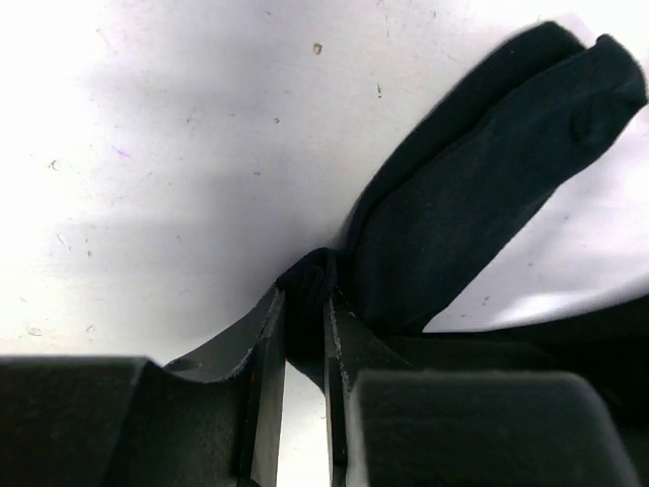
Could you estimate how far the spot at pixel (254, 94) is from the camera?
roughly 11.1 cm
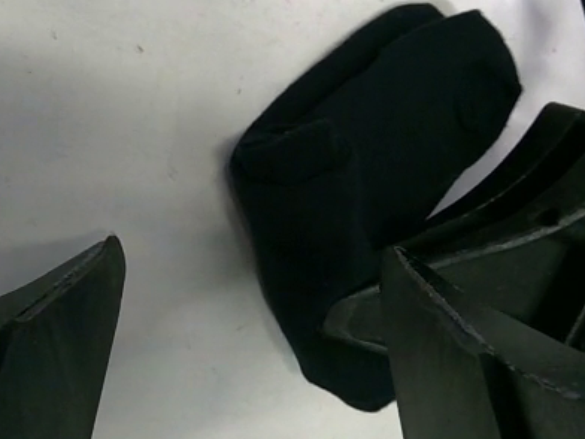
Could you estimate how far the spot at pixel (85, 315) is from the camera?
roughly 12.0 cm
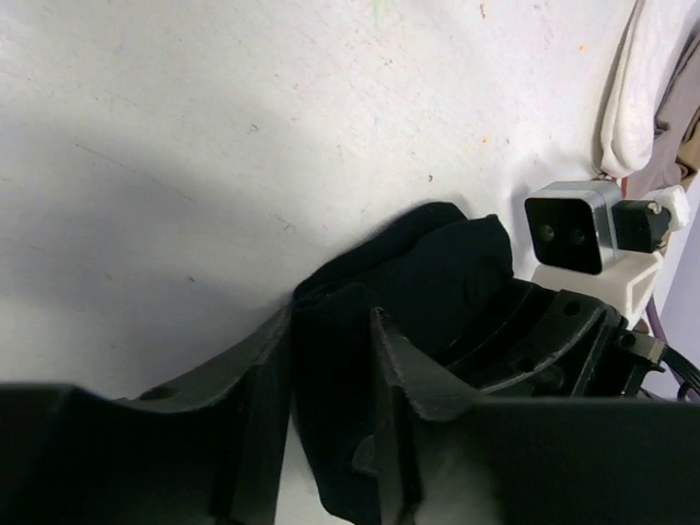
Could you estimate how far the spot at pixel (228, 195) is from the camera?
roughly 12.7 cm
